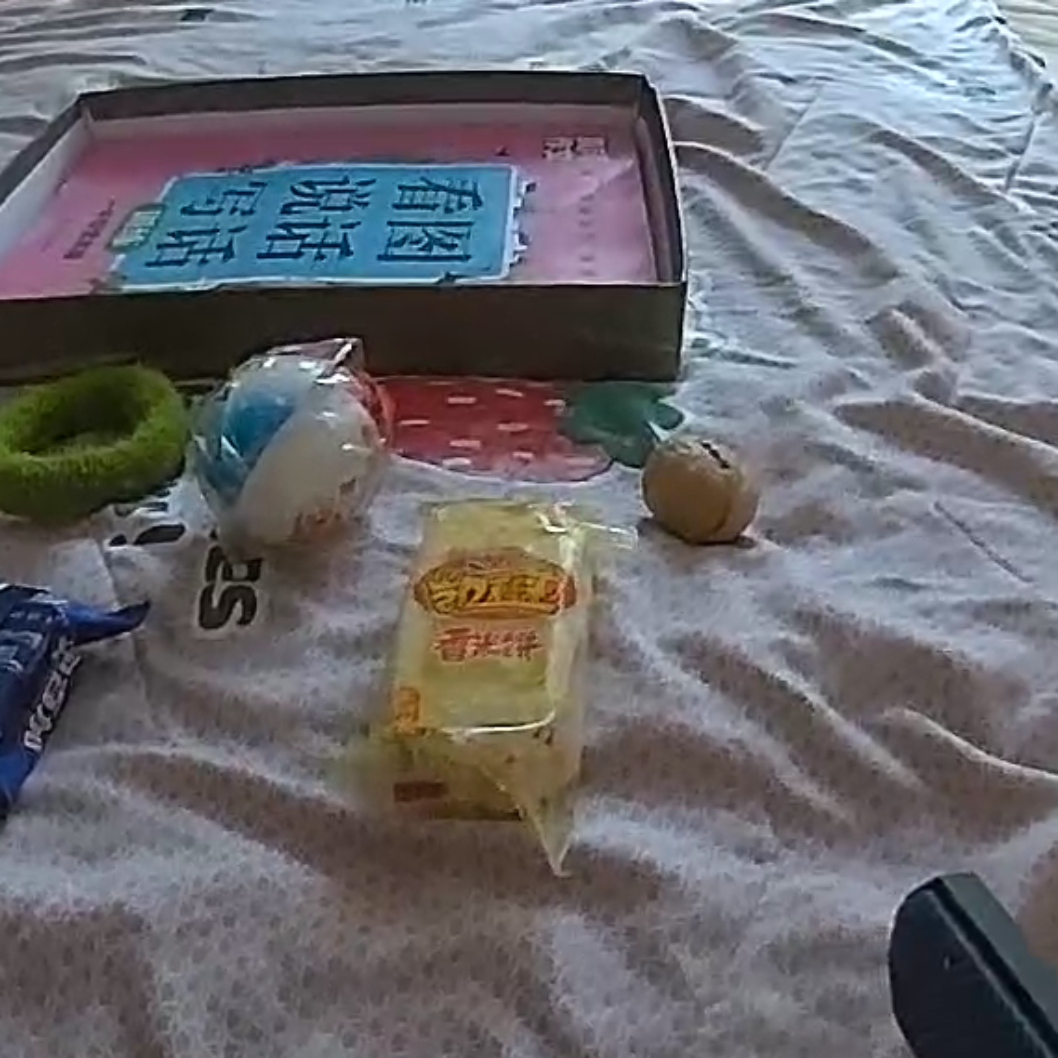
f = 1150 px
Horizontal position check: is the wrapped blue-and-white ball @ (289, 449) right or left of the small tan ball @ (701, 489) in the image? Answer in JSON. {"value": "left"}
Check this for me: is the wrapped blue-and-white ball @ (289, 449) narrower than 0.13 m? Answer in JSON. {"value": true}
